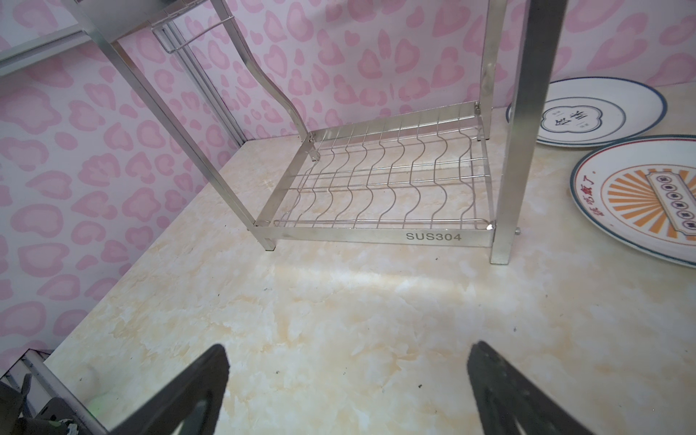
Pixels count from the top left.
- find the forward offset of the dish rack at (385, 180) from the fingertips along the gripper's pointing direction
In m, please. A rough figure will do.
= 0.40
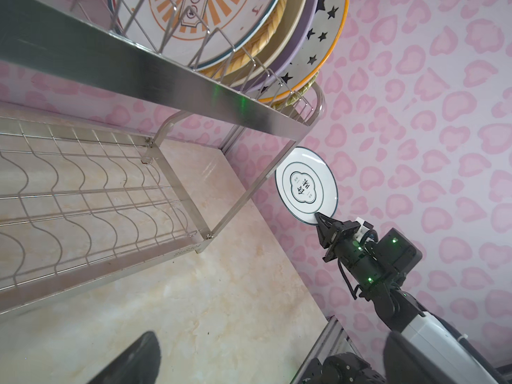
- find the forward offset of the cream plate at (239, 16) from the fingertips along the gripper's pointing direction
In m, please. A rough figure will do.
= 0.22
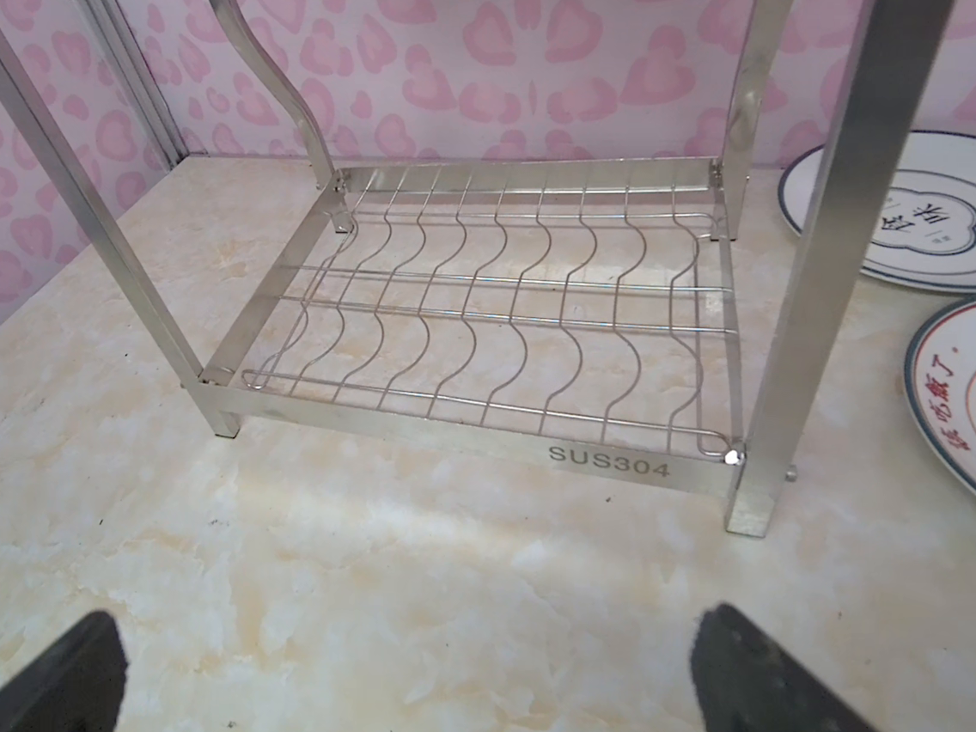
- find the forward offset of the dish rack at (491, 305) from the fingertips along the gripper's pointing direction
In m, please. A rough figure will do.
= 0.40
